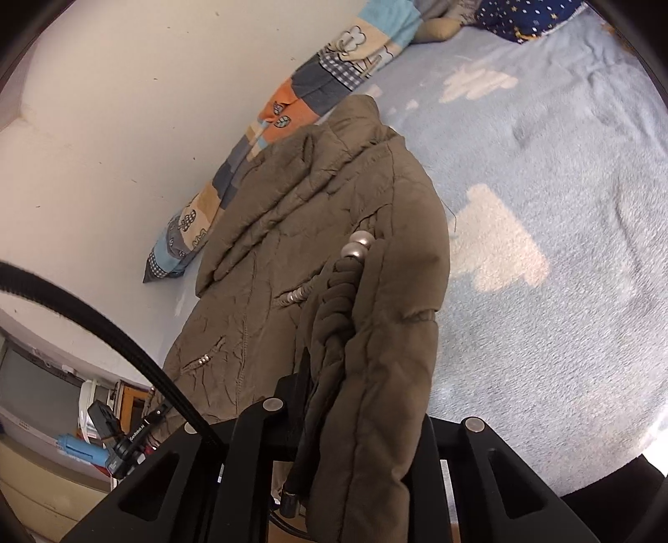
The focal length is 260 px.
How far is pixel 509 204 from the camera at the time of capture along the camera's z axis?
153mm

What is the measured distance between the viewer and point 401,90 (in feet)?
1.195

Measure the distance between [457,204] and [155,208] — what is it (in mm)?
1593

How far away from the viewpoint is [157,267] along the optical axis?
101.0cm

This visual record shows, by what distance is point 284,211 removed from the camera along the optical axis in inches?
14.20

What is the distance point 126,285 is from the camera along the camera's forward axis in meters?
0.941

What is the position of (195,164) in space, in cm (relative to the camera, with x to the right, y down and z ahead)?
(-73.8, -67.6, 114.7)

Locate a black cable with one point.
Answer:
(105, 326)

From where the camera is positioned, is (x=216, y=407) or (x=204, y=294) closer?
(x=216, y=407)

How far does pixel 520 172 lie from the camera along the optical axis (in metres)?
0.151

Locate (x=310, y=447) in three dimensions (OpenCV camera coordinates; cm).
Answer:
(-0.6, 4.9, 6.7)

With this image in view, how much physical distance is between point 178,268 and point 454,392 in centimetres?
125.7

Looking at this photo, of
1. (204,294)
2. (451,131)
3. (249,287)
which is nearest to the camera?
(451,131)

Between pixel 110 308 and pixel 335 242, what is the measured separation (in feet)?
3.835

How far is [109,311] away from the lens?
0.832m

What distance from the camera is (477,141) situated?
19.8cm

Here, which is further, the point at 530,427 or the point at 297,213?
the point at 297,213

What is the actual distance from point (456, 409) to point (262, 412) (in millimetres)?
123

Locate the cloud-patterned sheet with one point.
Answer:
(562, 209)
